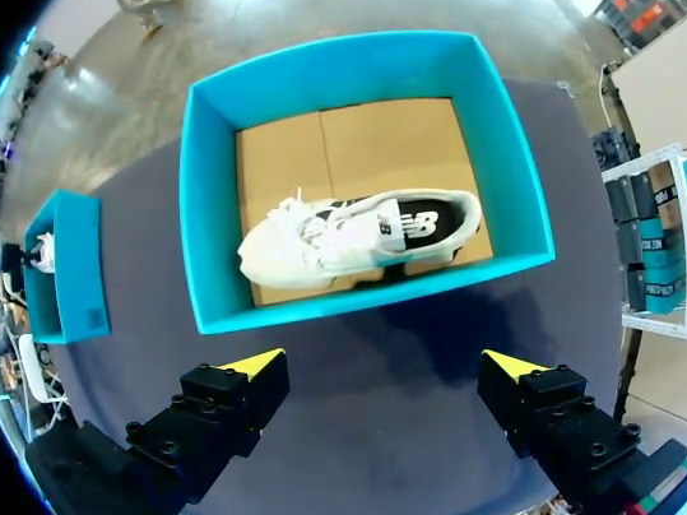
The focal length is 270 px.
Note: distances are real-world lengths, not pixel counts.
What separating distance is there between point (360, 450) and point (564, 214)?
0.529 m

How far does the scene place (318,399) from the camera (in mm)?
367

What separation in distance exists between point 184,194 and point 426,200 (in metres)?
0.278

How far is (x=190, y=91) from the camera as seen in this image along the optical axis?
0.829 feet

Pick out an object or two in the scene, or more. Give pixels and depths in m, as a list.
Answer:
- white sneaker [361,235]: 0.263 m

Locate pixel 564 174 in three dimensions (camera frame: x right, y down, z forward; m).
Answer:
(0.385, -0.153, 0.341)

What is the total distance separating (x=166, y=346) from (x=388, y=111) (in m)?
0.548

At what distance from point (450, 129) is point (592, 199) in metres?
0.313

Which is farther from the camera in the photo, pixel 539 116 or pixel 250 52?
pixel 250 52

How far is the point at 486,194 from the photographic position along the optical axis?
0.330 meters

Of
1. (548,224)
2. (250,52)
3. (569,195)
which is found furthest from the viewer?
(250,52)

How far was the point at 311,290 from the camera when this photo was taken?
364 mm

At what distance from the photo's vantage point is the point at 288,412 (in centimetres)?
37.0

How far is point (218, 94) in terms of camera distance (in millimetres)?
284

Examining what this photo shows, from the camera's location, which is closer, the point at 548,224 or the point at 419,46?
the point at 548,224

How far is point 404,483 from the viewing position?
348mm

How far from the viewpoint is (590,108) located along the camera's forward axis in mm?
1040

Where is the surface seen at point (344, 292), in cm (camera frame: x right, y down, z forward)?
(0.1, 4.1, 31.2)
